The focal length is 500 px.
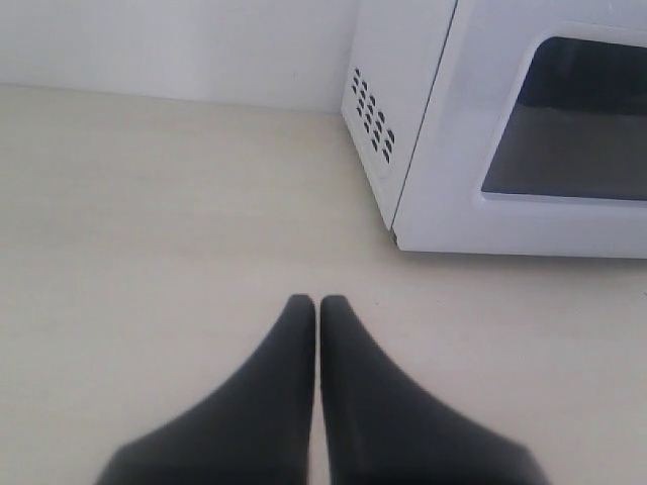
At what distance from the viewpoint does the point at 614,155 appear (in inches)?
13.94

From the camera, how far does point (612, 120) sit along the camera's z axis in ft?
1.109

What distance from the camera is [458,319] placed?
329mm

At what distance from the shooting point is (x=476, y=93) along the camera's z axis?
30.0 cm

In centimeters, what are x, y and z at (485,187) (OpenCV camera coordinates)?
(11.5, -2.3, 34.8)

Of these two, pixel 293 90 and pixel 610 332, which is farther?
pixel 293 90

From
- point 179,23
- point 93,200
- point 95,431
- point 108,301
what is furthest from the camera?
point 179,23

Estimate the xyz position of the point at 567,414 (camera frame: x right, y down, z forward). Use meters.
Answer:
(0.137, 0.108, 0.279)

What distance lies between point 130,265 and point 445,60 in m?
0.237

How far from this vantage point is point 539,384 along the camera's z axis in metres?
0.294

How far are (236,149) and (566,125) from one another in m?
0.286

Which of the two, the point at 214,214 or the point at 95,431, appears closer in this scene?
the point at 95,431

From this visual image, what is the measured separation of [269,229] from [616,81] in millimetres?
255

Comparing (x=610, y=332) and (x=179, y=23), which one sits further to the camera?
(x=179, y=23)

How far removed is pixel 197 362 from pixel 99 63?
1.208ft

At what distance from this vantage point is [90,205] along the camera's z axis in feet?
1.248

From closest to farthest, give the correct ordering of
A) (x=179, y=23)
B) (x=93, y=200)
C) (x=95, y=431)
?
(x=95, y=431)
(x=93, y=200)
(x=179, y=23)

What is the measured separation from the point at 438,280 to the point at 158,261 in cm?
19.7

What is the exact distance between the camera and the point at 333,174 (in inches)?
18.28

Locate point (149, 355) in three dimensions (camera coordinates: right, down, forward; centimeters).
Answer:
(-9.5, 7.4, 27.6)

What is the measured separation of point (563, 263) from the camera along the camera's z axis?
1.298 feet

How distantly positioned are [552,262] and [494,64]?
0.592 feet

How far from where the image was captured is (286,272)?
1.132ft
